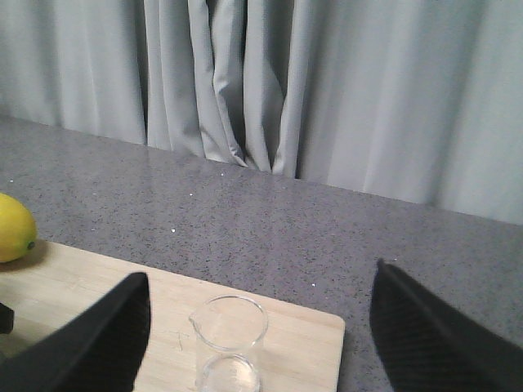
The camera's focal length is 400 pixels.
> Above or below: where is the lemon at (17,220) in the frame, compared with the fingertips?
above
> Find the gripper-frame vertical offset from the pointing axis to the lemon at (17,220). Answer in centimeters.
8.8cm down
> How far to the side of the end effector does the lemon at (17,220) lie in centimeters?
22.3cm left
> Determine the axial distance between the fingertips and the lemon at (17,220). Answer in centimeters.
23.9cm
